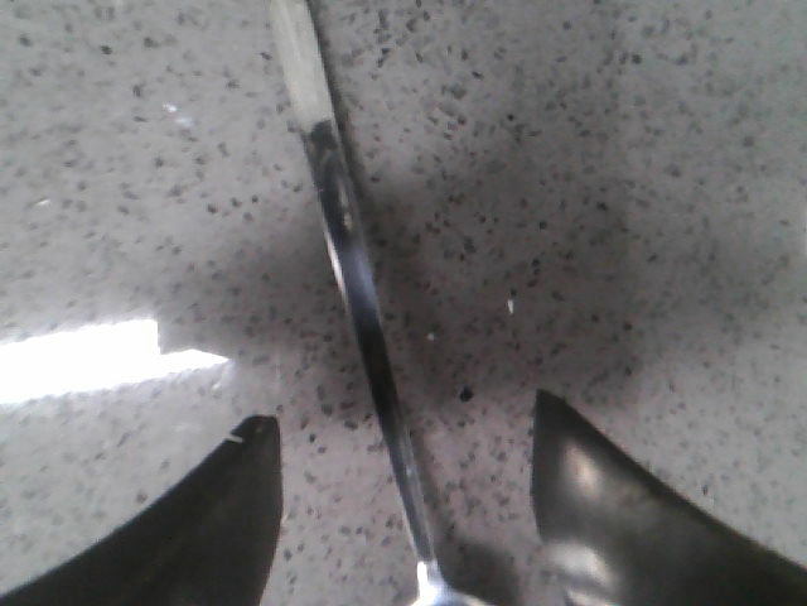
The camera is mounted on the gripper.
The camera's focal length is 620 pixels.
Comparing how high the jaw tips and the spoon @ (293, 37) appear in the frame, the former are lower.
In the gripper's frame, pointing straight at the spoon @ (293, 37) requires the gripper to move up.
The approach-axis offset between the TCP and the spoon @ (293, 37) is 5 centimetres.
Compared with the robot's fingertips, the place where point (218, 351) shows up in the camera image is higher.
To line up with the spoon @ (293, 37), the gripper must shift left.
